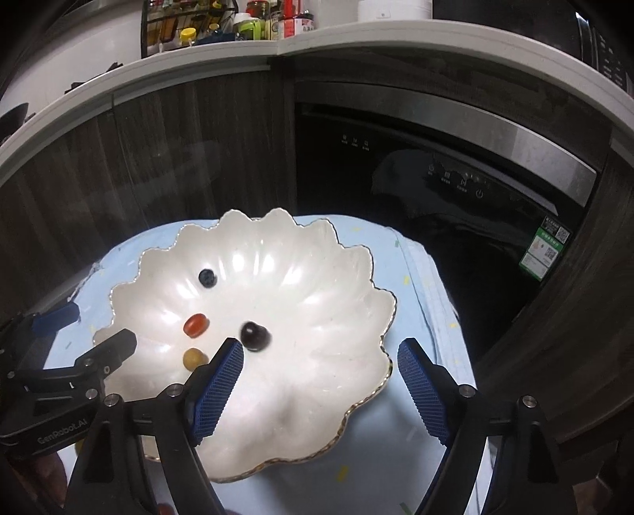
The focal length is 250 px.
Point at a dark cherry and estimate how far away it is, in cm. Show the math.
Location: (254, 336)
Edge pixels: (240, 331), (268, 344)
Apparent size = √((268 - 240)² + (344 - 331)²) = 31 px
Actual size ≈ 2.9 cm
Depth = focal length × actual size / apparent size = 250 × 2.9 / 31 = 23.4 cm
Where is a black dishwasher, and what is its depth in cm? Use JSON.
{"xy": [494, 229], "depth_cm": 27.2}
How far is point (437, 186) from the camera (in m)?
0.320
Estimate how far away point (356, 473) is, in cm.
14.5
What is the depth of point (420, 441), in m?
0.158
